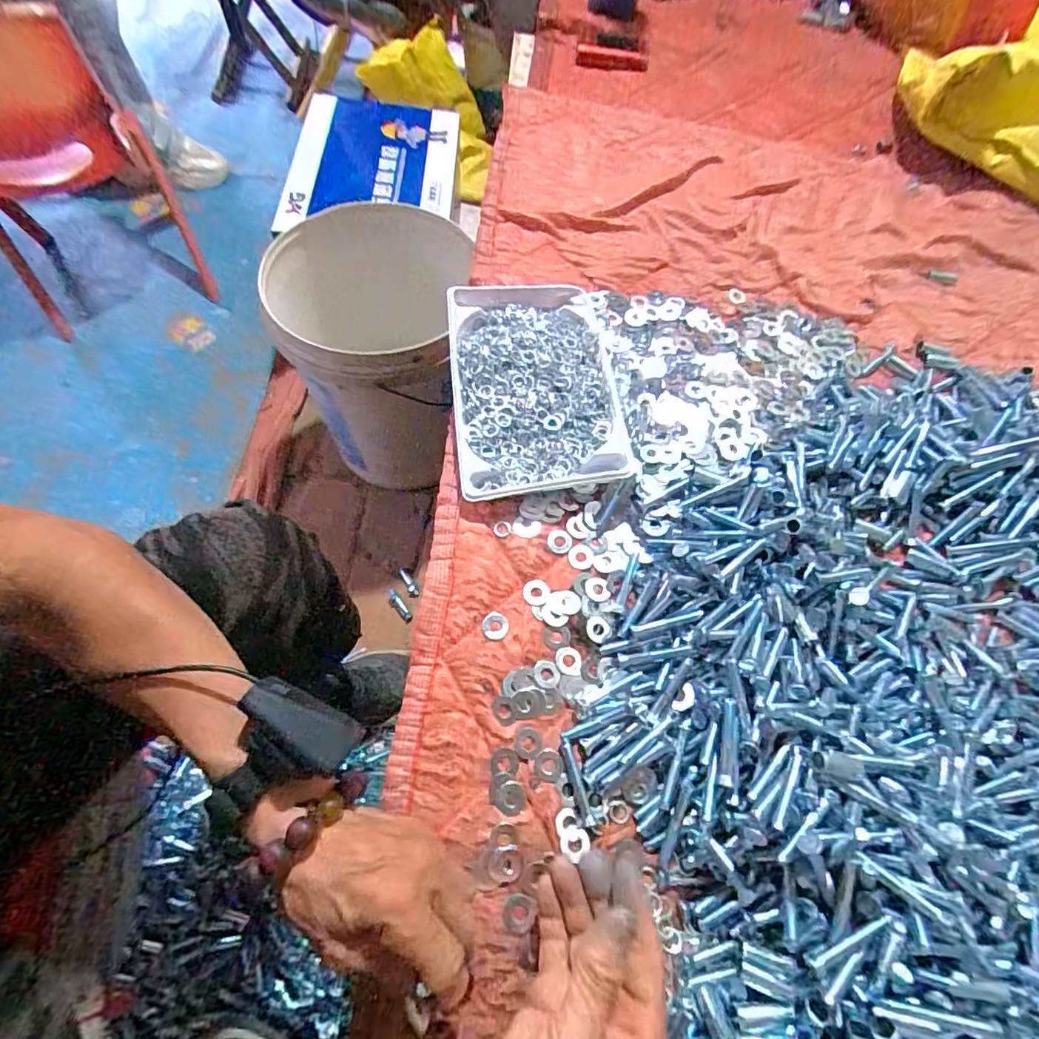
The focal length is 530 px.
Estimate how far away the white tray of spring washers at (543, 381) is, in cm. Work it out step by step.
Opposite edges: (541, 286), (541, 493)
Actual size ≈ 20.1 cm
Size in pixels = 493 - 286 = 207 px
Distance from the camera = focal length * actual size / size in pixels = 530 * 20.1 / 207 = 51.5 cm
